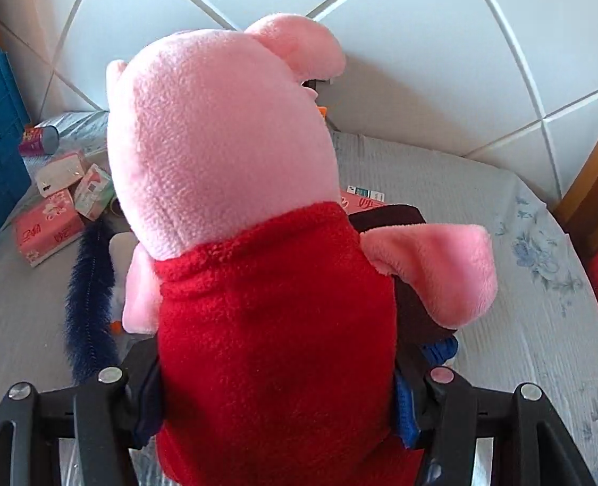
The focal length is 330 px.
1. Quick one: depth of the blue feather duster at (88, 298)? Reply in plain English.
Somewhere near 32.1 cm.
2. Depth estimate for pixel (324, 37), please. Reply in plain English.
Roughly 10.4 cm.
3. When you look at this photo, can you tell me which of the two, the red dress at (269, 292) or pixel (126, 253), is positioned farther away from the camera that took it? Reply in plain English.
That would be pixel (126, 253).
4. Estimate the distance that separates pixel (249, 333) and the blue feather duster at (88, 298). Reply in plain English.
~33.8 cm
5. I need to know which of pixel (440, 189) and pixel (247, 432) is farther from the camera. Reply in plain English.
I'd go with pixel (440, 189).
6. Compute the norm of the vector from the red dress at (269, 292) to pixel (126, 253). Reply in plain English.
approx 36.5 cm
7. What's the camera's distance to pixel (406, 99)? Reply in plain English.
About 58.1 cm.
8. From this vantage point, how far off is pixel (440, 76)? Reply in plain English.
It's about 52.4 cm away.
